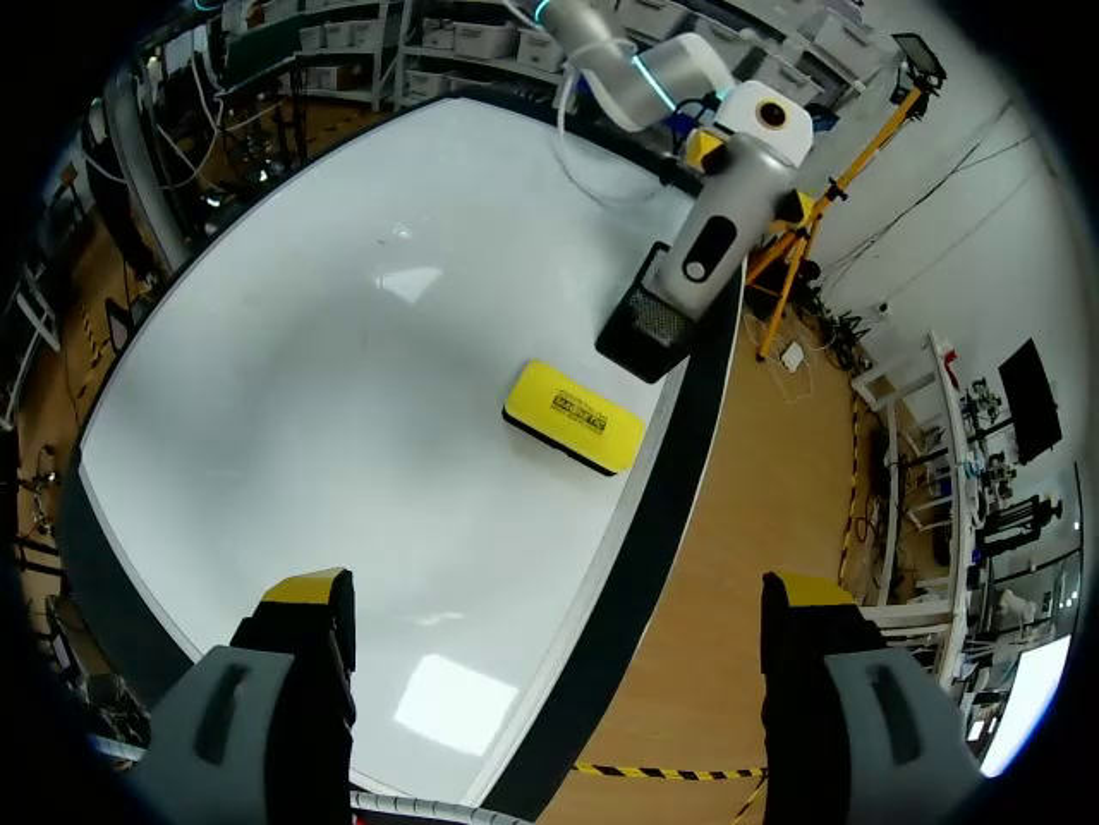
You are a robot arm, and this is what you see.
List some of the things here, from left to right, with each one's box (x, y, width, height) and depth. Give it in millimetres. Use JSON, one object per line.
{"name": "white workbench", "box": [79, 100, 611, 703], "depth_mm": 257}
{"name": "yellow whiteboard eraser", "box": [503, 361, 143, 115], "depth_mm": 278}

